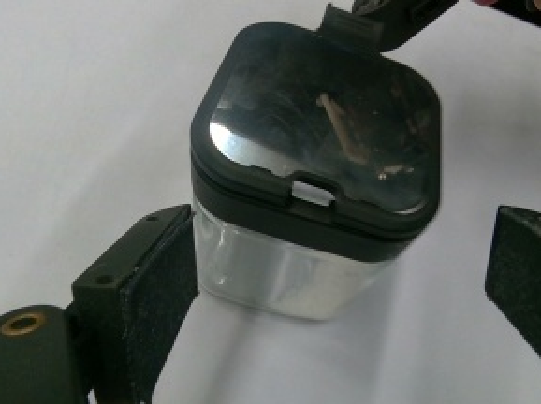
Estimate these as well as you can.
**Question:** How wide must the gripper open to fit around the black latched lid? I need it in cm. Reply in plain English.
**Answer:** The span of the black latched lid from edge to edge is 7.4cm.

**Question:** What distance is the black latched lid from the camera at? I need it in cm. Reply in plain English.
**Answer:** From the look of it, the black latched lid is 12.4cm from the camera.

